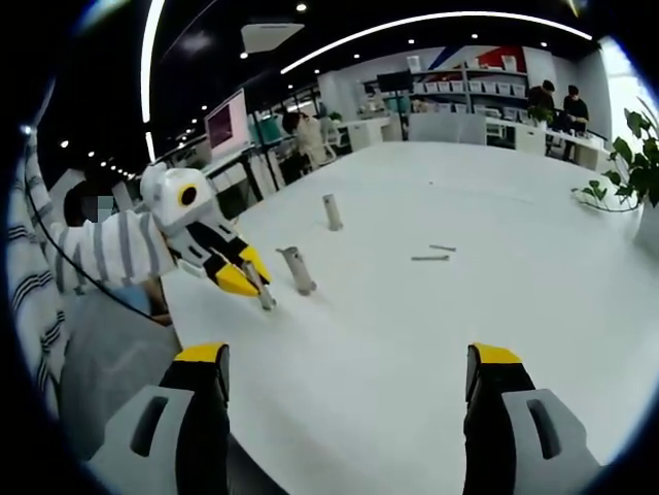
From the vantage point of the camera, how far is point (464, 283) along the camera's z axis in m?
0.227

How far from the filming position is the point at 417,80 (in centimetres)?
370.9

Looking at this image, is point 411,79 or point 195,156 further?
point 195,156

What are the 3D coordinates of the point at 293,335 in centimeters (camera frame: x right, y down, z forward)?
(-5.3, 9.5, 22.7)

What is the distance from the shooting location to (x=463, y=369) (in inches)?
5.87

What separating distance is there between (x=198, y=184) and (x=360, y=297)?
0.230m

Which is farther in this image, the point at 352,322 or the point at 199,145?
the point at 199,145

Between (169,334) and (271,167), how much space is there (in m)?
1.945

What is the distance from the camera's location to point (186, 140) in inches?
151.78

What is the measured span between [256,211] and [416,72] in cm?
541.6

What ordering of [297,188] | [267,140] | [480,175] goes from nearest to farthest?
1. [480,175]
2. [297,188]
3. [267,140]

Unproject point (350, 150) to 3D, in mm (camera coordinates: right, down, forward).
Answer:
(156, -1752, 3499)

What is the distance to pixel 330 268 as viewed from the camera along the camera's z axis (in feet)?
1.014

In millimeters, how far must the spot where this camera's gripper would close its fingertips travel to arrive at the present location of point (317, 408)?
85

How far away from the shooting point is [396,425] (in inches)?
5.03

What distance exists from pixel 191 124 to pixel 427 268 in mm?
6000

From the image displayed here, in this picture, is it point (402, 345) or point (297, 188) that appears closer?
point (402, 345)

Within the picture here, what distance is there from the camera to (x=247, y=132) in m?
0.656

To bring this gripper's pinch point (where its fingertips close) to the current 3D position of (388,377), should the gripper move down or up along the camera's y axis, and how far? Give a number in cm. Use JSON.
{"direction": "down", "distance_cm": 5.0}

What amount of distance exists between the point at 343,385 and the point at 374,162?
0.737 metres

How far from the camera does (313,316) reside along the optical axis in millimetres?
245

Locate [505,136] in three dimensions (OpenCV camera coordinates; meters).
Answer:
(3.028, -2.117, 2.755)

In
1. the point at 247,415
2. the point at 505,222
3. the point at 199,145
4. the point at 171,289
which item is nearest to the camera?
the point at 247,415

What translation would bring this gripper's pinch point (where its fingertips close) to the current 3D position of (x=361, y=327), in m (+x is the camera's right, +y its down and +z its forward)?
(0.017, 0.018, 0.093)

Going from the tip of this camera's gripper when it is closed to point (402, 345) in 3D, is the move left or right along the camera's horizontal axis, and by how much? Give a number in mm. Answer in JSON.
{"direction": "right", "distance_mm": 54}

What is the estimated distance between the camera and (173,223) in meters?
0.187

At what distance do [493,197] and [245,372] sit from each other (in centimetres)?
52.6
